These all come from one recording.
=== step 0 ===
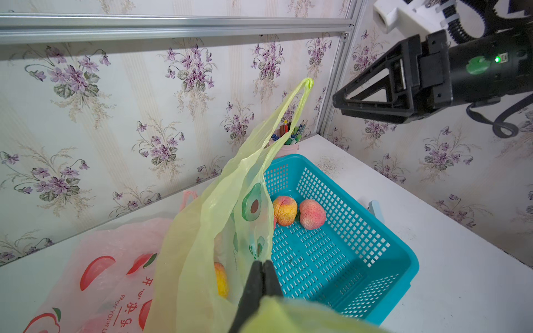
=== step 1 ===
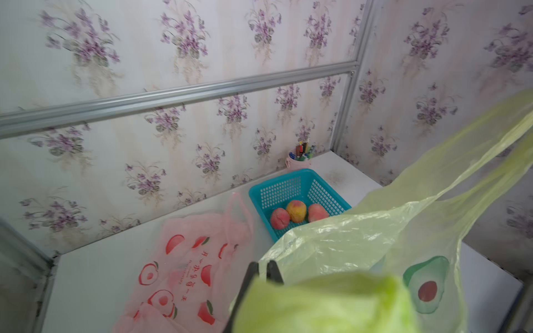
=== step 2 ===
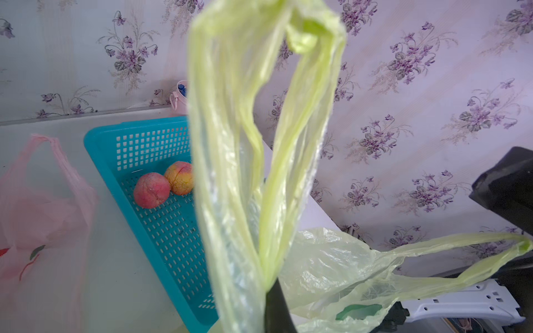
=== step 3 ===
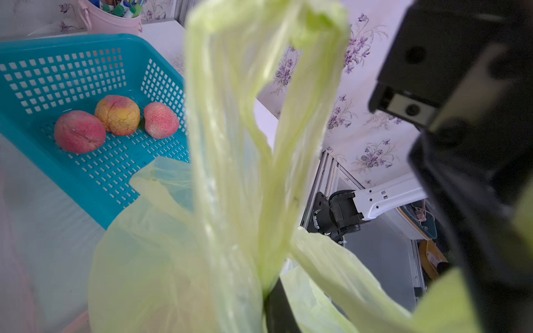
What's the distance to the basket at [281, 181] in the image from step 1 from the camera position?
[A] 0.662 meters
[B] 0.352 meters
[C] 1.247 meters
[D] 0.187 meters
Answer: A
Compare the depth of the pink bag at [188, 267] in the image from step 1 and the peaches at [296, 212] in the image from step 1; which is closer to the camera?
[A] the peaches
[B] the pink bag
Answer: B
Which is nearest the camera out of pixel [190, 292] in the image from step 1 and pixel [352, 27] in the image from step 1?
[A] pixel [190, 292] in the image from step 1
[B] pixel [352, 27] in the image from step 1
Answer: A
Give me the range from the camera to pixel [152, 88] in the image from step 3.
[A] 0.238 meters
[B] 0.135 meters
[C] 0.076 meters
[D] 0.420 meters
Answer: D
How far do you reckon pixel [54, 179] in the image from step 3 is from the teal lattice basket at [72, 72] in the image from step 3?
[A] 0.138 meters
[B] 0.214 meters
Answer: B
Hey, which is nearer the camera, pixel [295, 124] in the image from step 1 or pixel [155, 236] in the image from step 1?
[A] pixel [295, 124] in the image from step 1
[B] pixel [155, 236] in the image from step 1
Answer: B
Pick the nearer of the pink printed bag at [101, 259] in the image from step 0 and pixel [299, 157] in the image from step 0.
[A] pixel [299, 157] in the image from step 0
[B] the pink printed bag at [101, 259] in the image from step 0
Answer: B
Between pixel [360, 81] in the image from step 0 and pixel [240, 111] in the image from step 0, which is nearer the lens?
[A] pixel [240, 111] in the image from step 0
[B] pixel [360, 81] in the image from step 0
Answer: B
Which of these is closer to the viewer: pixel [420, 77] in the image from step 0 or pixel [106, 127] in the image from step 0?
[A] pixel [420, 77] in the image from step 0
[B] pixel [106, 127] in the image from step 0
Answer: A
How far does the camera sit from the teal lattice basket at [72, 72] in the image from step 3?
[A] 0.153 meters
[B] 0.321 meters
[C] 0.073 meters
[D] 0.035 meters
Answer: B
